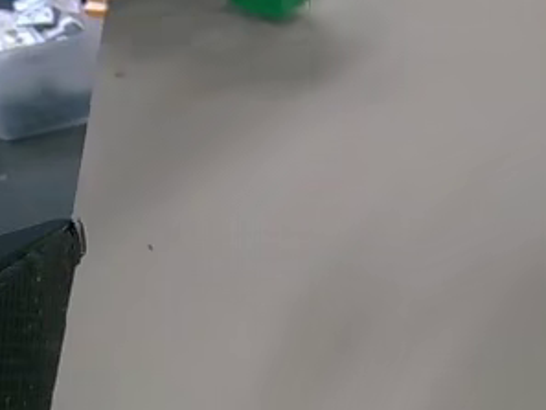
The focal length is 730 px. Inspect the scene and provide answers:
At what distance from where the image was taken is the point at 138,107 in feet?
1.026

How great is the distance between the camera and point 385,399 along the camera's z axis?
195mm

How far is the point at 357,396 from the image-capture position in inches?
7.75

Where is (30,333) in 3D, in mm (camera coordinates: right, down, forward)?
(-27, 14, 83)

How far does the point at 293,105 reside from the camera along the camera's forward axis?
12.04 inches

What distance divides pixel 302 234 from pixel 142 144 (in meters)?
0.085

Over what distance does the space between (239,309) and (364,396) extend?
0.157 ft

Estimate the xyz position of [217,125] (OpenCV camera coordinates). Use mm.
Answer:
(-22, -33, 299)

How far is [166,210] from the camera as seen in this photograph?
26.1cm

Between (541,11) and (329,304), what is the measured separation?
215mm

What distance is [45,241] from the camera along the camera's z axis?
0.300ft

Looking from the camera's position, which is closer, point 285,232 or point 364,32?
point 285,232

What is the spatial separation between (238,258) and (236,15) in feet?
0.572

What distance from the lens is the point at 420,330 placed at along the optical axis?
211 millimetres

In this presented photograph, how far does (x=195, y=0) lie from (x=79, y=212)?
168mm

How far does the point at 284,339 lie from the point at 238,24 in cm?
20.0

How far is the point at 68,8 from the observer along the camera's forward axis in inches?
54.99

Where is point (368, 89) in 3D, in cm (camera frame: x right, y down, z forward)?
(4.1, -5.0, 31.2)

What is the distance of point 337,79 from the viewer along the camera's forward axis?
319mm
